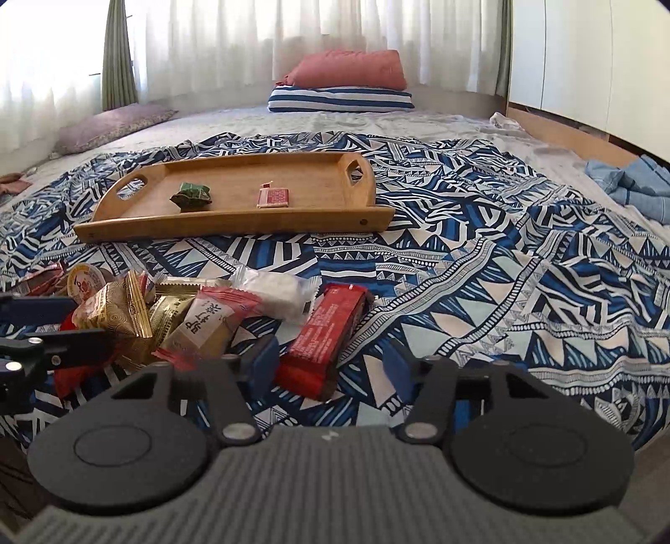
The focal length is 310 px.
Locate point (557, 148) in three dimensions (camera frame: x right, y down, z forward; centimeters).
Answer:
(74.8, -39.2, 78.1)

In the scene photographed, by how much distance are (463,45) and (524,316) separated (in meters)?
1.782

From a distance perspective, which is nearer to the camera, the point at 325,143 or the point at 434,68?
the point at 325,143

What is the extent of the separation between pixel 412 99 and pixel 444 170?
1300 mm

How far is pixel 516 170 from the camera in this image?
55.6 centimetres

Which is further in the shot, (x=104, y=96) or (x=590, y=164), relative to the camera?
(x=104, y=96)

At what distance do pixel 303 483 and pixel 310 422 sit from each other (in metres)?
0.105

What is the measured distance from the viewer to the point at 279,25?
1305mm

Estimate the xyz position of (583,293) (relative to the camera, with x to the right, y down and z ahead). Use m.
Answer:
(0.235, 0.025, 0.221)

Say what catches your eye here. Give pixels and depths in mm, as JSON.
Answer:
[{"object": "green crumpled wrapper", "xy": [190, 196], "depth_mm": 334}, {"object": "small flat pink packet", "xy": [272, 197], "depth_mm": 354}, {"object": "red cushion", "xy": [347, 69], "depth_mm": 1195}, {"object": "white wrapped cake", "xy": [272, 288], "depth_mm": 208}, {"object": "striped pillow", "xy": [339, 101], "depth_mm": 1205}, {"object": "blue-and-white geometric patterned cloth", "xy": [481, 260], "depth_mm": 261}]

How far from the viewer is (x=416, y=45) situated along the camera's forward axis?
134.2 centimetres

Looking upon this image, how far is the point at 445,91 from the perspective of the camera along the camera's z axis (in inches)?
57.74

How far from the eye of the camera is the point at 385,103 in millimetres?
1220

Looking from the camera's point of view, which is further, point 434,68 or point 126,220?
point 434,68

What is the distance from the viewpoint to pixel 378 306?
21.4 cm

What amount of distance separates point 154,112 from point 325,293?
1.763 m

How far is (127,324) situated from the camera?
5.71 inches

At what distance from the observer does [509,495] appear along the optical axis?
0.114 ft
